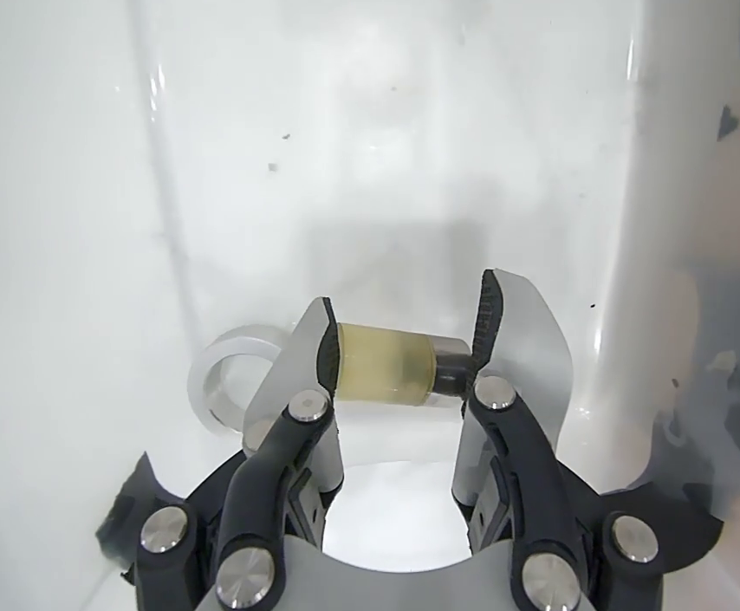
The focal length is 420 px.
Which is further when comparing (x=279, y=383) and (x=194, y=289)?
(x=194, y=289)

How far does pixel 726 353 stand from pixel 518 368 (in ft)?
0.22

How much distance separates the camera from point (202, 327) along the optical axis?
0.18 metres

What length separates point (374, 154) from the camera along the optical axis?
0.15 metres

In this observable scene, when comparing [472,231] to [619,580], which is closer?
[619,580]

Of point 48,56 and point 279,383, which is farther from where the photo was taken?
point 48,56

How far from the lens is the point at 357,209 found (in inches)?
6.33

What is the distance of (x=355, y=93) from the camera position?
0.15 metres

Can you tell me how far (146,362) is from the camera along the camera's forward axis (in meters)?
0.19

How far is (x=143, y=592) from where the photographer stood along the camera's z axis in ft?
0.22

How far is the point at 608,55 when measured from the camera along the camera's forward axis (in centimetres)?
13.5

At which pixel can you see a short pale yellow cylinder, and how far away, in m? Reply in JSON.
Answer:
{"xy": [386, 367], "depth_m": 0.126}

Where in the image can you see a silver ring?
(215, 383)

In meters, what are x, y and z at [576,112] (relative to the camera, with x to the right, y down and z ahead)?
(0.072, -0.068, 0.141)

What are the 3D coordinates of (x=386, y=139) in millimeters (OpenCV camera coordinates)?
(4, -59, 153)

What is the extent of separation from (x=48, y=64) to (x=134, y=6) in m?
0.04

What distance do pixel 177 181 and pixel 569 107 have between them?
14.8 cm

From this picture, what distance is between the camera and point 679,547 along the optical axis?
108mm

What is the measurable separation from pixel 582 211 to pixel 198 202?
0.478 feet
